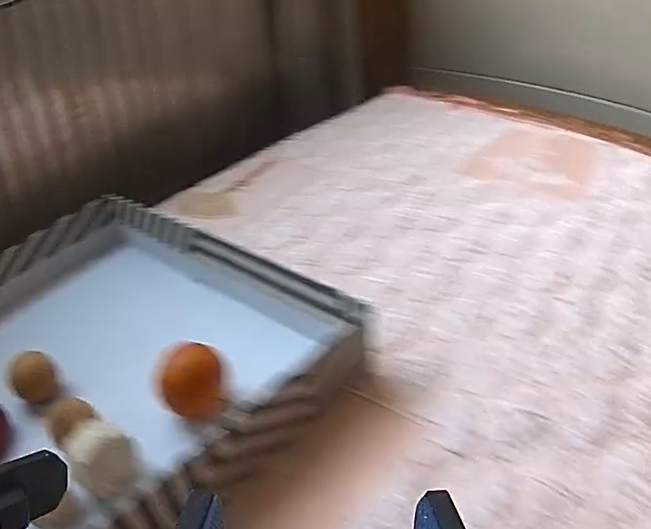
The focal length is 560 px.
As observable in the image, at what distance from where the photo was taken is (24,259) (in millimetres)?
326

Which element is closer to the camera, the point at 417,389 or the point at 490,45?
the point at 417,389

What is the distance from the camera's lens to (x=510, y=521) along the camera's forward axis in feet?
0.605

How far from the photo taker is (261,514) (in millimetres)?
195

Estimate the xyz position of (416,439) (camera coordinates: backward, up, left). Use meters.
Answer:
(-0.222, -0.071, -0.038)

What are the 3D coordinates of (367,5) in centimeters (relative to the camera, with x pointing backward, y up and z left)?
(-72.5, 36.4, -6.0)

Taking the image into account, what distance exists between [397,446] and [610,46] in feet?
2.127

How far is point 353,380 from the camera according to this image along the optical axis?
0.246 m

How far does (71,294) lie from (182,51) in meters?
0.330

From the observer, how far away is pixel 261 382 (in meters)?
0.253

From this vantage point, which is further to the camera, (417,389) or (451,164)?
(451,164)

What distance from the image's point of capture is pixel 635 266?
32.2cm

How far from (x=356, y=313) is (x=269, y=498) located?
8.9 cm

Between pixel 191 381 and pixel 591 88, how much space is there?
677 mm

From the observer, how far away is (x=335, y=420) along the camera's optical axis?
23.3cm

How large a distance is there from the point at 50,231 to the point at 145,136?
23.5 centimetres

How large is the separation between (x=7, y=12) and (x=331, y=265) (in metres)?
0.349

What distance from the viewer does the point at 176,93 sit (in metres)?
0.562

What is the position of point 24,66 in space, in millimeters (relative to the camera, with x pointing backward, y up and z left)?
(-414, 182, 253)

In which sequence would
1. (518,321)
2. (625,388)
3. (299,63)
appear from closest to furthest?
(625,388), (518,321), (299,63)

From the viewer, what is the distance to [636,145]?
1.631 feet

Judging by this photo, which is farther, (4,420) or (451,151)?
(451,151)

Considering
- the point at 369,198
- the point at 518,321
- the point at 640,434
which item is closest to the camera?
the point at 640,434
